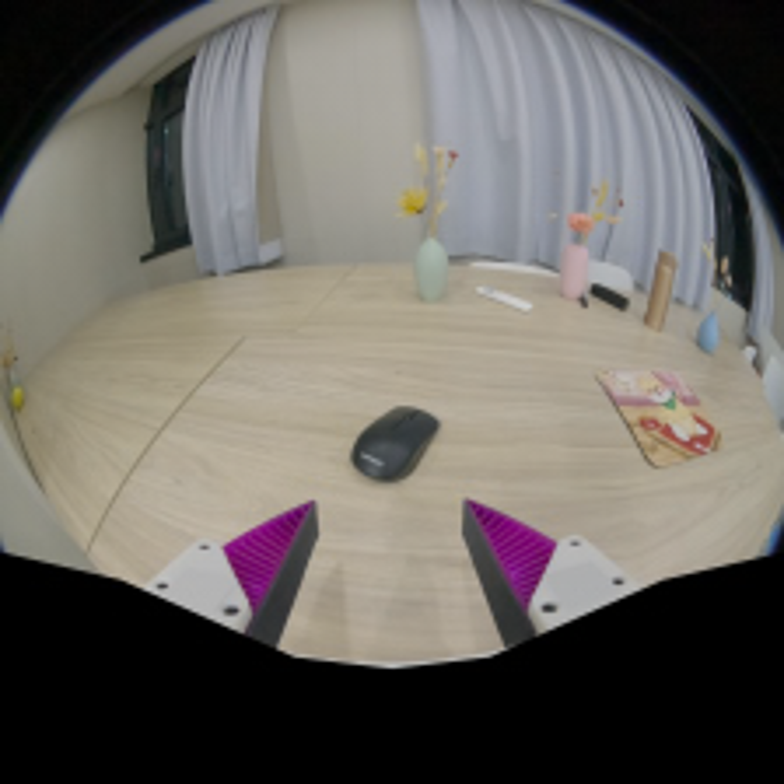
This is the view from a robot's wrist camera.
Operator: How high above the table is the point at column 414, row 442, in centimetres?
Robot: 2.5
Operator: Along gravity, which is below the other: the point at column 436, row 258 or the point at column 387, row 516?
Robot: point at column 387, row 516
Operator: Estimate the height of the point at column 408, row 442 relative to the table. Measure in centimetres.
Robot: 2.8
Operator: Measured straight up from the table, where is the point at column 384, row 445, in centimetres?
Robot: 3.2
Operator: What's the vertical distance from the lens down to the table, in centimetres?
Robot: 24.4
